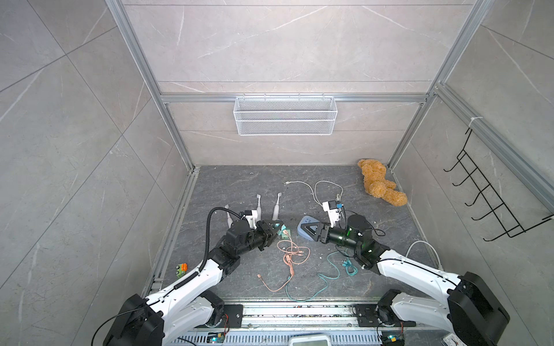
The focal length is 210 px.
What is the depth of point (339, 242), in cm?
68.6
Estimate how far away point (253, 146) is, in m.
1.171
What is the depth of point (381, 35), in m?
0.765
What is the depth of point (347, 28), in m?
0.751
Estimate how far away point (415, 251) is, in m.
0.907
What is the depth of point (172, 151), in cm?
108.3
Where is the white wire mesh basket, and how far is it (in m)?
(251, 110), 0.939 m
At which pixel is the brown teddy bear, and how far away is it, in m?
(374, 172), 1.085 m
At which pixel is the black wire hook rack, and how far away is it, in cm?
(511, 227), 59.4 cm
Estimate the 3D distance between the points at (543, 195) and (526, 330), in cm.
38.8
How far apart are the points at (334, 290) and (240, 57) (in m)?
0.976
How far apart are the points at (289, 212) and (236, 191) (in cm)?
31.1
